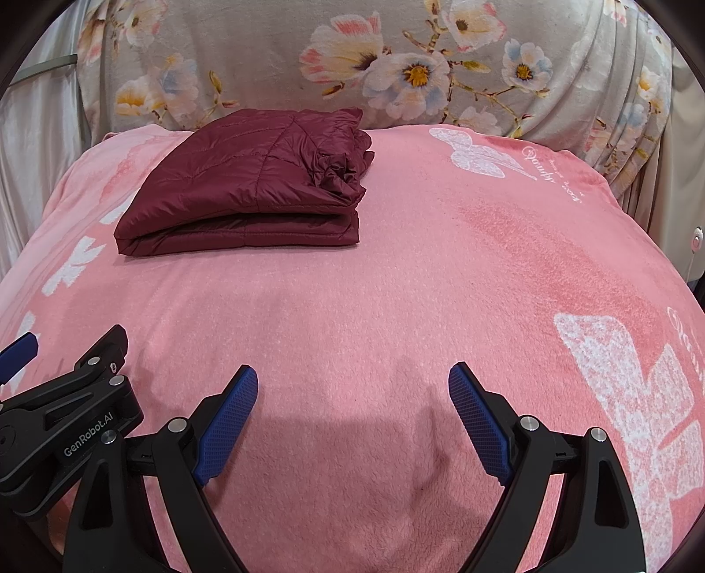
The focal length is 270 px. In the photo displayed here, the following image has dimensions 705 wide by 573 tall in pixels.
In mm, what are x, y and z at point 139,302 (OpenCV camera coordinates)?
(-177, 5, 173)

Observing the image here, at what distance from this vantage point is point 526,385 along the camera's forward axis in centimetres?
13.4

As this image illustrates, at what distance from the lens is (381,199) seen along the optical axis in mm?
302

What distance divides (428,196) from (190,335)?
29.4 centimetres

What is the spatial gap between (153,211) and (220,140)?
0.12 m

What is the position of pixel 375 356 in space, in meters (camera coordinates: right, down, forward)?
(0.012, 0.034, 0.152)

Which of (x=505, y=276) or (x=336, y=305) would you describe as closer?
(x=336, y=305)

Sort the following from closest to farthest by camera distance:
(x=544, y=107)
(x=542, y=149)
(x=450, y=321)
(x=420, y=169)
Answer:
(x=450, y=321) < (x=420, y=169) < (x=544, y=107) < (x=542, y=149)

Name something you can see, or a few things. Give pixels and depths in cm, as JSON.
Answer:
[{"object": "jacket", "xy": [247, 189], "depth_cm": 19.1}]

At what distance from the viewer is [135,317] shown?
0.16m

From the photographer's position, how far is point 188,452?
5.8 cm

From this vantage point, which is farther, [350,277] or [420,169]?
[420,169]

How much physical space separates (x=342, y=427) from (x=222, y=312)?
0.11 meters

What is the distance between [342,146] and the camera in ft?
0.78

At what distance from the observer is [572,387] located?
130 mm

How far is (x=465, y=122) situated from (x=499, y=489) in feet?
2.55

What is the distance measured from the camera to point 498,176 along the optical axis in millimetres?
404

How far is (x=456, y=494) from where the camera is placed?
9.5 cm
